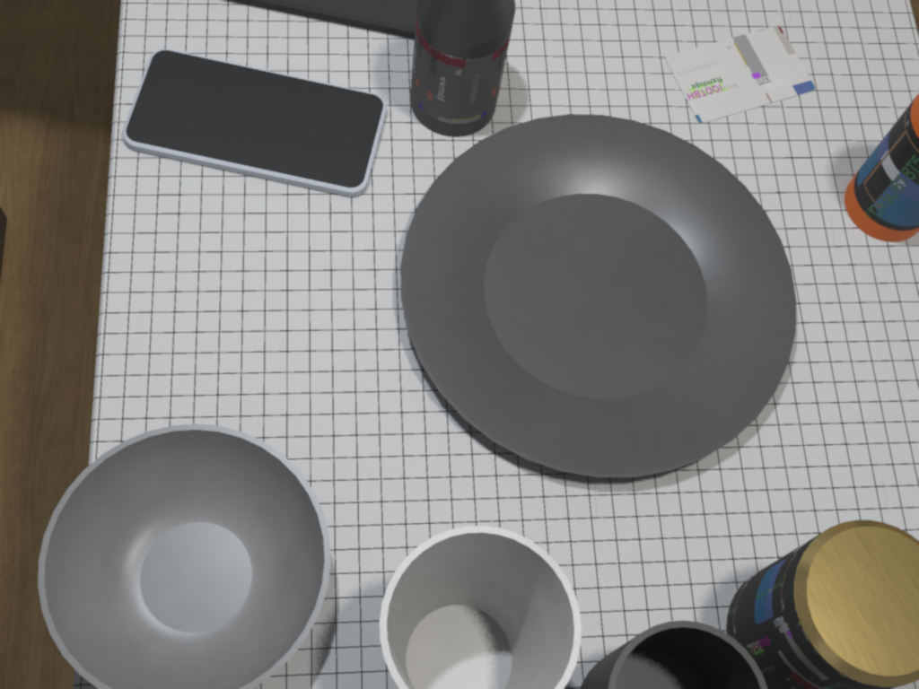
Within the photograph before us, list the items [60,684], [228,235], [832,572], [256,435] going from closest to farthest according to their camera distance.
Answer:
[832,572] → [256,435] → [228,235] → [60,684]

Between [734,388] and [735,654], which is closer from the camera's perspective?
[735,654]

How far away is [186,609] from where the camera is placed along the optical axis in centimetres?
58.7

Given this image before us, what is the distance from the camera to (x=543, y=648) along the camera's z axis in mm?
537

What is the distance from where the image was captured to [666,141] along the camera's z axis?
708 millimetres

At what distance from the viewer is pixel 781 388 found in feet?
2.191

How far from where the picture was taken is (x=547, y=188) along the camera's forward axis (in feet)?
2.290

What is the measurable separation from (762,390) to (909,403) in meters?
0.094

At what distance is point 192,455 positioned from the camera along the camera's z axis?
1.955ft

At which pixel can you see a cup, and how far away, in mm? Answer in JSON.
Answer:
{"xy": [480, 614], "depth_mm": 599}

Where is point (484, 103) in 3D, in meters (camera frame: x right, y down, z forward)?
(0.015, -0.144, 0.689)

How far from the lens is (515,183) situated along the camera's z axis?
693 millimetres

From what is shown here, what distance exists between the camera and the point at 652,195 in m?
0.702

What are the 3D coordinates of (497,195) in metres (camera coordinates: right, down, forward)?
(0.023, -0.089, 0.689)

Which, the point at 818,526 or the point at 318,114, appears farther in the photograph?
the point at 318,114

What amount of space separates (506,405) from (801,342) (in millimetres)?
185

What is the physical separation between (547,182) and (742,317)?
141 mm

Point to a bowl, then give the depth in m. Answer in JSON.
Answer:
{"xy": [184, 562], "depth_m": 0.596}

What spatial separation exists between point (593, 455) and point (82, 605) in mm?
274
